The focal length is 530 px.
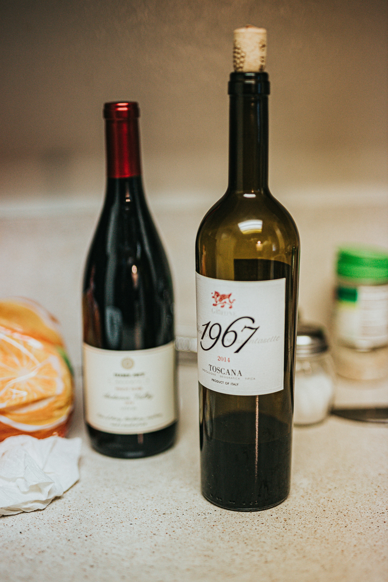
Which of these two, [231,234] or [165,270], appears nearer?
[231,234]

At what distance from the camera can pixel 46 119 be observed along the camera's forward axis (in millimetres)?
731

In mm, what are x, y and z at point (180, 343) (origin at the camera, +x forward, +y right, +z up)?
(848, -22, -84)

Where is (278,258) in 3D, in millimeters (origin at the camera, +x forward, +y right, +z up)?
(463, 74, 28)

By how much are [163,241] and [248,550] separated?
0.46 m

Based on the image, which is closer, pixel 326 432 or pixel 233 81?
pixel 233 81

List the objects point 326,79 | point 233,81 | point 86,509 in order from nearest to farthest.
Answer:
1. point 233,81
2. point 86,509
3. point 326,79

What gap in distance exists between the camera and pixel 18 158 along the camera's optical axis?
74 cm

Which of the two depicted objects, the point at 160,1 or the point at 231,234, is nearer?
the point at 231,234

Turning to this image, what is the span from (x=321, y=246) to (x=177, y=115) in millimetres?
299

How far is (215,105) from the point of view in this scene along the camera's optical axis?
761mm

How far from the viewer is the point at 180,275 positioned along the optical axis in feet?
2.68

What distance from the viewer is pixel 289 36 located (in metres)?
0.75

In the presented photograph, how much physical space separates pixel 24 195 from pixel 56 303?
6.4 inches

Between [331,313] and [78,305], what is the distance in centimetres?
40

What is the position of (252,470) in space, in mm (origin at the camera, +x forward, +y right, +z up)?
(492, 54, -166)

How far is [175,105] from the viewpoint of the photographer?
76 centimetres

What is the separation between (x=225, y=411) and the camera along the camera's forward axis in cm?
49

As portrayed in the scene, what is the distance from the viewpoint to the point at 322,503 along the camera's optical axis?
1.72 feet

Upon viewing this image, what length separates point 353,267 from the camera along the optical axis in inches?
30.0

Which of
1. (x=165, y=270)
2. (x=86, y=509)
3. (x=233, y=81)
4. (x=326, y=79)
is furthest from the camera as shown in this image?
(x=326, y=79)

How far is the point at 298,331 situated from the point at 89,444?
30 centimetres

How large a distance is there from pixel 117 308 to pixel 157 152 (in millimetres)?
278
